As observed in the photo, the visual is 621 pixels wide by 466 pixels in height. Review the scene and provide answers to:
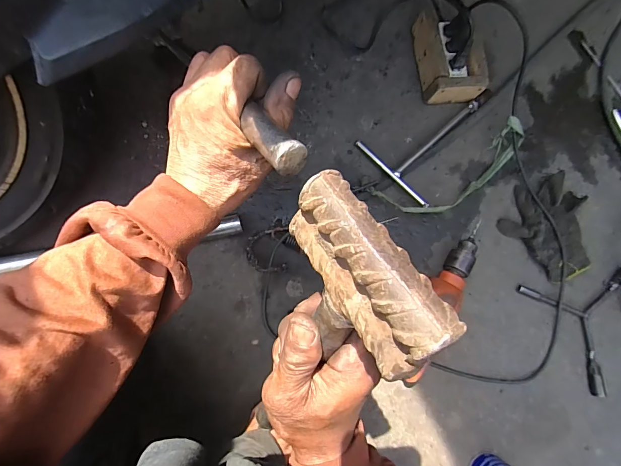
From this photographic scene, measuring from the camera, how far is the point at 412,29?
64.1cm

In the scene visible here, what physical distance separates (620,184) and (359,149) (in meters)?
0.476

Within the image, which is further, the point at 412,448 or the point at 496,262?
the point at 496,262

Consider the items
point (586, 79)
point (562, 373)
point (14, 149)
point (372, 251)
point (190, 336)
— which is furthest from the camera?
point (586, 79)

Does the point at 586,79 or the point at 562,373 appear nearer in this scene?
the point at 562,373

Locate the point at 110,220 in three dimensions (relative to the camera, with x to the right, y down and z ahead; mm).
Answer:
(-119, -8, 202)

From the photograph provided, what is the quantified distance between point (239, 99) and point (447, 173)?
0.501m

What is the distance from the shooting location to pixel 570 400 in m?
0.601

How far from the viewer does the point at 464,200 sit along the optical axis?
0.628 metres

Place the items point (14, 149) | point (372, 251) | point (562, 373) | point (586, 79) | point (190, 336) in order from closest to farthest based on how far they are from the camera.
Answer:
point (372, 251), point (14, 149), point (190, 336), point (562, 373), point (586, 79)

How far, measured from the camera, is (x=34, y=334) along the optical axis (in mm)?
180

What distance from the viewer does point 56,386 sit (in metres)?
0.194

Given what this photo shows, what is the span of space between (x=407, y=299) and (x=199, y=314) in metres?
0.460

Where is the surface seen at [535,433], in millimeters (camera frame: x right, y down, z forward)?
(365, 327, 596)

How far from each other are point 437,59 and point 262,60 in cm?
29.1

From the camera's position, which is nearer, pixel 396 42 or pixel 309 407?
pixel 309 407

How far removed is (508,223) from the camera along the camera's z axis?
2.053 ft

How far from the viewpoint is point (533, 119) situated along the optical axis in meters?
0.661

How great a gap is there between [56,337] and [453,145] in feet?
2.061

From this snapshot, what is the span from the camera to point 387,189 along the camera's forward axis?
61.7 cm

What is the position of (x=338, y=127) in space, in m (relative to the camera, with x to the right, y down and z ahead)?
(0.047, -0.183, 0.613)

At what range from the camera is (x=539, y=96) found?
0.666 m

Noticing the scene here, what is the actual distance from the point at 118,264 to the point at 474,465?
617 millimetres
